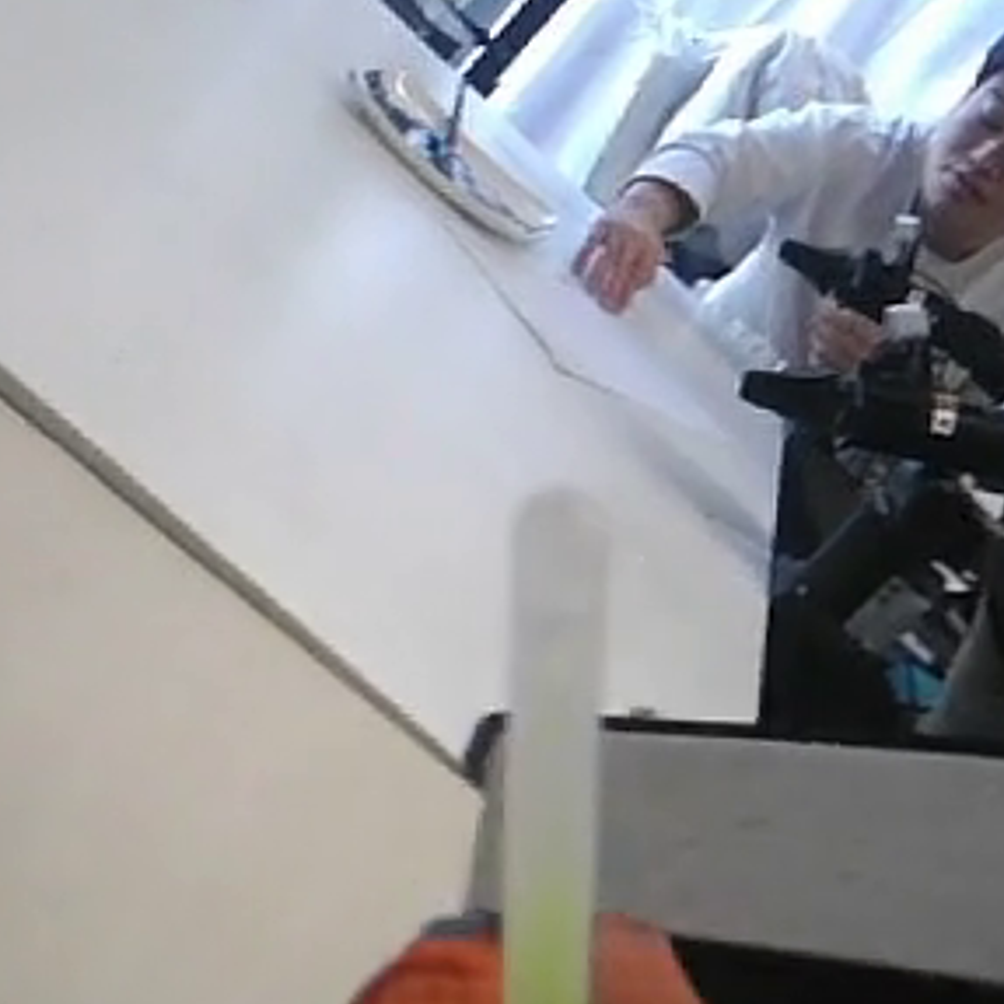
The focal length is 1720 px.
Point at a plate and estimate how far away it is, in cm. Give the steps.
Location: (397, 103)
Endpoints: (366, 70), (531, 236)
Span in pixels = sqrt((531 - 366)^2 + (236 - 70)^2) = 234 px
Actual span: about 23.9 cm
Distance = focal length * actual span / span in pixels = 1720 * 23.9 / 234 = 175.7 cm
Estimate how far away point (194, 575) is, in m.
0.77
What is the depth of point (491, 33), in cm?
365.7
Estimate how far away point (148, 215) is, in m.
1.05
